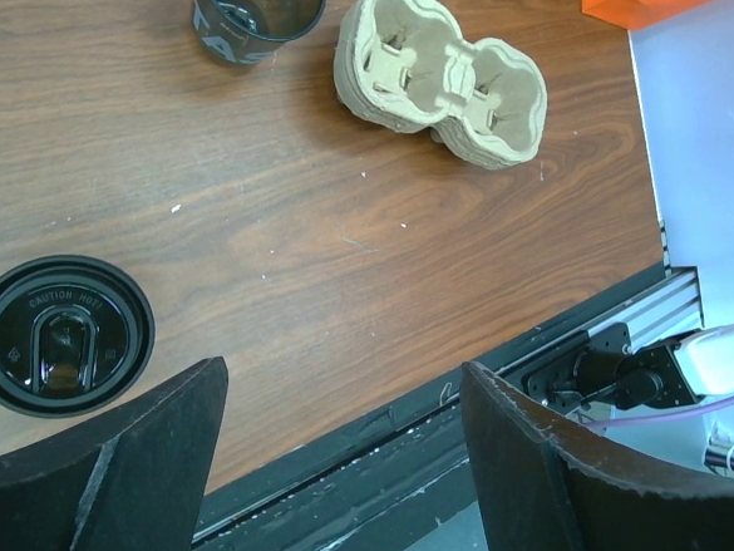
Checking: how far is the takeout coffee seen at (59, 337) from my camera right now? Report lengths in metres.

0.256 m or so.

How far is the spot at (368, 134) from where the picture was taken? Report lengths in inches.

Close to 18.5 in.

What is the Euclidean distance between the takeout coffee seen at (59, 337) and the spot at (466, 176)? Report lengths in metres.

0.408 m or so.

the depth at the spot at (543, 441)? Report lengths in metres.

Maybe 0.084 m.

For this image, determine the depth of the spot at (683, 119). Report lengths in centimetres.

Around 70.3 cm.

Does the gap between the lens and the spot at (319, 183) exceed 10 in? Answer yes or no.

yes

